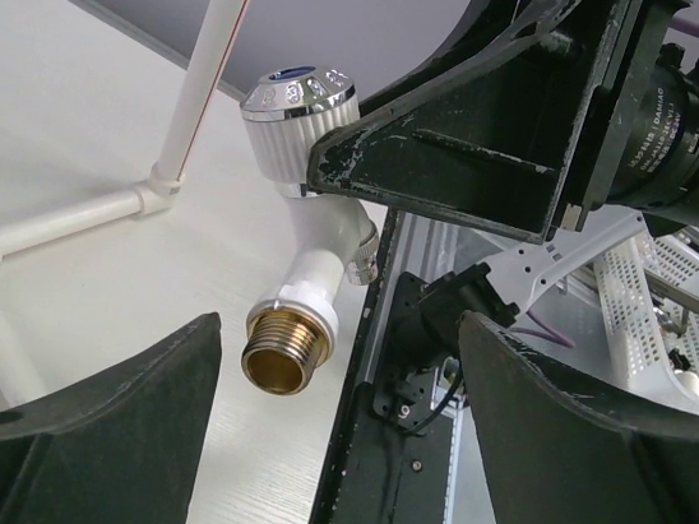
- Is the spot at (549,63) farther from the camera than the spot at (78,41)? Reply YES or NO.
- NO
- Next: the spot at (588,240) or the spot at (680,310), which is closer to the camera?
- the spot at (588,240)
- I'm trying to tell which is farther from the camera, the spot at (17,46) or the spot at (417,33).
- the spot at (417,33)
- Give an estimate of the distance between the spot at (549,63) and the spot at (17,46).
- around 60.0 cm
- Would you say the spot at (336,54) sits under 30 cm away from the camera? Reply YES or NO.
- NO
- Determine the distance from the spot at (588,240) to the spot at (336,54).
- around 41.8 cm
